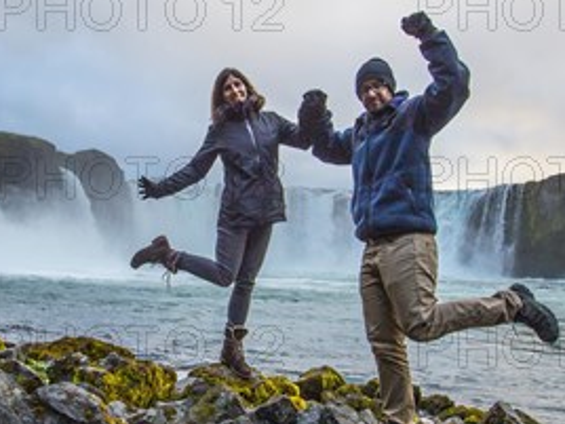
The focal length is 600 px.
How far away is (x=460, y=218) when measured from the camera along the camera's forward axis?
63.3 metres

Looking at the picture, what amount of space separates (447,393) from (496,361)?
119 inches

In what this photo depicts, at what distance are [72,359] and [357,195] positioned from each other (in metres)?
3.00

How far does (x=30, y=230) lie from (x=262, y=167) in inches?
1920

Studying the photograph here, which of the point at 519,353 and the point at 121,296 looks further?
the point at 121,296

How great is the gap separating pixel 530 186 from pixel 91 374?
68794 millimetres

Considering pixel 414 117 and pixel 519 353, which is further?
pixel 519 353

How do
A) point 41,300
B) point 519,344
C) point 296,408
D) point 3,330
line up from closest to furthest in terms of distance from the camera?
1. point 296,408
2. point 3,330
3. point 519,344
4. point 41,300

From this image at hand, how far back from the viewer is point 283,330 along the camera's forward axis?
12.9m

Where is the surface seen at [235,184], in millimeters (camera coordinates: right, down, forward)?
(-512, -276, 6149)

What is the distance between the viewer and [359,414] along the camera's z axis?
5.36 meters

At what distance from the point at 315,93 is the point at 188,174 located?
156 centimetres

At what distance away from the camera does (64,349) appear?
21.5 ft

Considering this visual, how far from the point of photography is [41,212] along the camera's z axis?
5649 cm

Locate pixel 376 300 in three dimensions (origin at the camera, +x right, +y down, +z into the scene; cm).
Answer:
(71, 70, 482)

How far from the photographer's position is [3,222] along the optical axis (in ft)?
128

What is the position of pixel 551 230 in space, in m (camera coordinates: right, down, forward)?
(28.76, 2.22, 69.82)

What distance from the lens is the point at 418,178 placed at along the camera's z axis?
466cm

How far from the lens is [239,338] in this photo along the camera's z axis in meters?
6.37

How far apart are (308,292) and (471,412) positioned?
19.0m

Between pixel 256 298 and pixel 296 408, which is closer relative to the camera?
pixel 296 408

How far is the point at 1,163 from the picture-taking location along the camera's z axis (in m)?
70.0

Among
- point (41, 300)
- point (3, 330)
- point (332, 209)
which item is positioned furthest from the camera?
point (332, 209)
